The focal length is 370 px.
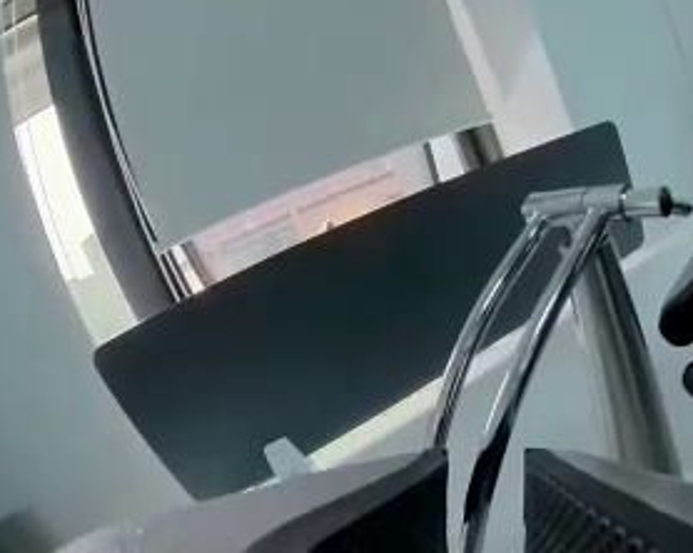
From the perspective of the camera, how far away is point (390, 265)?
46.0 cm

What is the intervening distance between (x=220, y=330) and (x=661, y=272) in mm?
613

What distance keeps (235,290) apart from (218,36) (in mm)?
495

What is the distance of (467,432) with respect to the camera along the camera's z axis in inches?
15.45

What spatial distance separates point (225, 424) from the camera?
460 millimetres

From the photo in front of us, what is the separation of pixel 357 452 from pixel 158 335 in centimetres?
27.0

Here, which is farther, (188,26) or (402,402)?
(188,26)

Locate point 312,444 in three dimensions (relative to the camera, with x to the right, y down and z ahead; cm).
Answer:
(-5.1, 21.1, 47.8)

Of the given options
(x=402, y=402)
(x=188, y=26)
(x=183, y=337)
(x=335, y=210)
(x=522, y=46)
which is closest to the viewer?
(x=183, y=337)

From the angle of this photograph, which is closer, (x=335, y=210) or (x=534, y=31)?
(x=534, y=31)

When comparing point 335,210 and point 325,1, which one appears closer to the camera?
point 325,1

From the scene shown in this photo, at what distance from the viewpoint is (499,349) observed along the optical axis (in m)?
0.484

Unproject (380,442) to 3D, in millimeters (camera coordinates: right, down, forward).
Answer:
(32, 208, 462)

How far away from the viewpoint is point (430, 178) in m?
1.054

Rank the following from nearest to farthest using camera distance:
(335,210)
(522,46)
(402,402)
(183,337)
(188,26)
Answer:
(183,337), (402,402), (522,46), (188,26), (335,210)

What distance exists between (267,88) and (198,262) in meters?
0.491

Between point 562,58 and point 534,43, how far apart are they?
59mm

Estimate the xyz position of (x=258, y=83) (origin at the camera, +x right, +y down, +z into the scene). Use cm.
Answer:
(-17.4, -33.6, 66.6)

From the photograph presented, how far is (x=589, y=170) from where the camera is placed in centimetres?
47.5

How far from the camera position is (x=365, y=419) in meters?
0.481

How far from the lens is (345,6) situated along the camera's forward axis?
2.194ft

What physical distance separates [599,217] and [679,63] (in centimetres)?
100.1

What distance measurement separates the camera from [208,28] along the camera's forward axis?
64.2cm
